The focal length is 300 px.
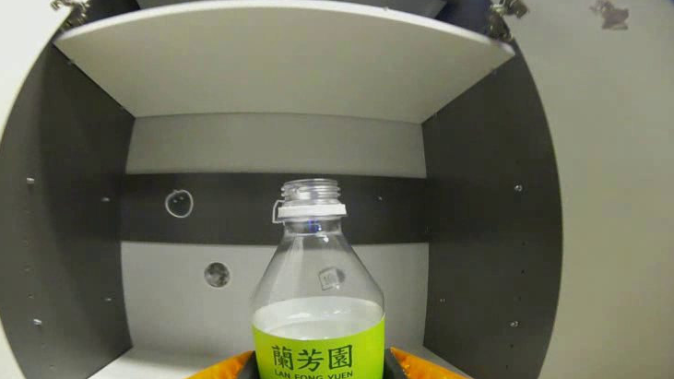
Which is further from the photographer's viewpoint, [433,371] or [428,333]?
[428,333]

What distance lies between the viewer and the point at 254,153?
0.339m

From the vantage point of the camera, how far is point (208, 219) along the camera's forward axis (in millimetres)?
309

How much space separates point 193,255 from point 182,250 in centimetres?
1.5

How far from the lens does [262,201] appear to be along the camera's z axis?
0.327 m

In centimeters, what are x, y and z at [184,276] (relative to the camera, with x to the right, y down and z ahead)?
(-17.2, 10.9, 28.8)

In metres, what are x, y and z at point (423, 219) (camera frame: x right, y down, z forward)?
(0.112, 0.042, 0.367)

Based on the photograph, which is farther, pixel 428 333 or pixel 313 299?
pixel 428 333

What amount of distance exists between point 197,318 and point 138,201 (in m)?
0.172

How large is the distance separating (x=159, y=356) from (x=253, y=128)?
34.7 cm

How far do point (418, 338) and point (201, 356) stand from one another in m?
0.277

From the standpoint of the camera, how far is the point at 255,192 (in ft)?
1.077

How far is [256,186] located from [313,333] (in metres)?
0.258

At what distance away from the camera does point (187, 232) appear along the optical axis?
0.986ft

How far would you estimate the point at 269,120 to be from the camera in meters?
0.355

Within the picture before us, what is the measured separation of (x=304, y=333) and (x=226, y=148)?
0.291 metres

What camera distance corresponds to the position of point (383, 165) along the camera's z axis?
374mm

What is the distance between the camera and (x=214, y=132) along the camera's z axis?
334 millimetres

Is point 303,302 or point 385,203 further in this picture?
point 385,203

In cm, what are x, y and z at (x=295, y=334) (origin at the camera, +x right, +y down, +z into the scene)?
(-1.5, 6.0, 9.5)

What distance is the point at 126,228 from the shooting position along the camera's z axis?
284 mm
